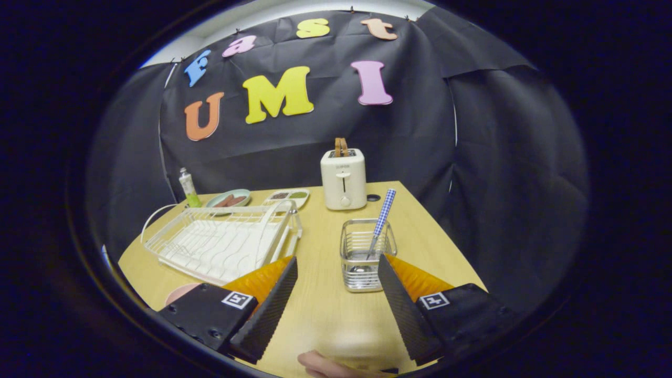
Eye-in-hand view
(1) Pulling the white dish rack at (x=218, y=242) to centre it in the picture: is the trailing edge its left or right side?
Solution: Left.
(2) Should the operator aim the camera further right or left to frame the white dish rack at (x=218, y=242) in the middle?
Solution: Left.
